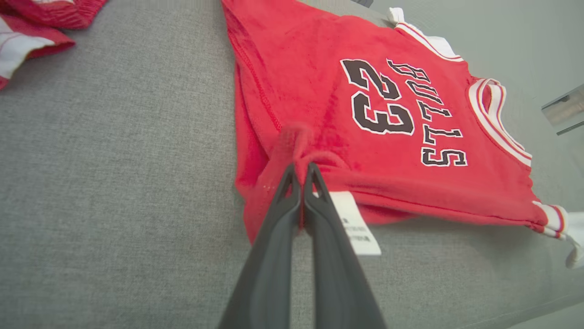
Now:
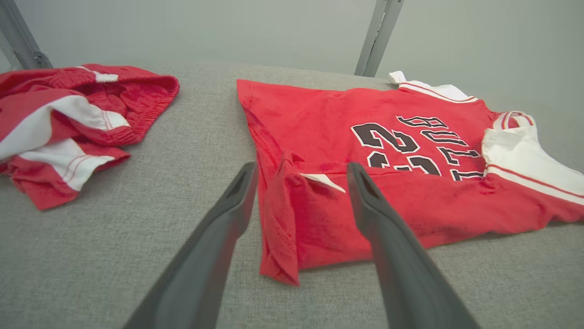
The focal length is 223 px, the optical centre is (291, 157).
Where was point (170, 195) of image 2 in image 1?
[129, 101]
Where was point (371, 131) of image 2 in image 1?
[360, 70]
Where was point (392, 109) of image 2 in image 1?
[384, 50]
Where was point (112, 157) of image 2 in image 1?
[50, 41]
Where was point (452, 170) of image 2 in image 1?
[424, 124]
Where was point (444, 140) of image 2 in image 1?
[424, 94]
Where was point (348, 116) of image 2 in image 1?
[340, 47]
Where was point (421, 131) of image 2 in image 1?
[406, 81]
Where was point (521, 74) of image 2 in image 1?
[504, 45]
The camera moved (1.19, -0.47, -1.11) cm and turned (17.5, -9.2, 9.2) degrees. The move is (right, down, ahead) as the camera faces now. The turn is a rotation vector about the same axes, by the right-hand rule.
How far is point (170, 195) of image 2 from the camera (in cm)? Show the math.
Same point in image 1: (129, 101)
Lens distortion: small
Corrected for the turn = (129, 101) rotated by (-17.5, 9.2, -9.2) degrees = (179, 193)
Shift in x = 179 - 170 = 9 px, too small to triangulate
Depth by eye ≈ 18.6 cm
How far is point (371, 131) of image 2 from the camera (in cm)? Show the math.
Same point in image 1: (360, 70)
Lens distortion: small
Corrected for the turn = (360, 70) rotated by (-17.5, 9.2, -9.2) degrees = (385, 127)
Shift in x = 385 - 371 = 14 px
Pixels from centre = 385 - 291 = 94 px
Depth = (focal length * move right - pixels from centre * move ahead) / shift = (223 * 1.19 - 94 * (-1.11)) / 14 = (265.37 - (-104.34)) / 14 = 369.71 / 14 = 26.4 cm
